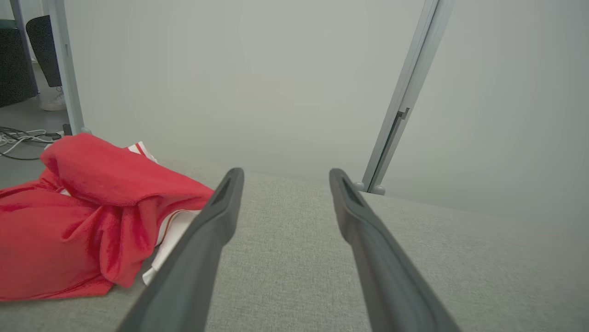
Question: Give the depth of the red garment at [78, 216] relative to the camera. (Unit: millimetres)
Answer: Around 199 millimetres.

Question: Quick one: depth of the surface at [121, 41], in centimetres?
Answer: The surface at [121, 41] sits about 62.5 centimetres away.

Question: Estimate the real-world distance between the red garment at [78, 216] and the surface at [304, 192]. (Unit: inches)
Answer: It comes to 12.0 inches.

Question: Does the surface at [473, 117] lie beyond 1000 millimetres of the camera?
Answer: no

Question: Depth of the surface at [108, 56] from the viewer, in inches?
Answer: About 25.4 inches.

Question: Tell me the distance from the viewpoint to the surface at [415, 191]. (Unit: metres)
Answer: The surface at [415, 191] sits about 0.742 metres away.

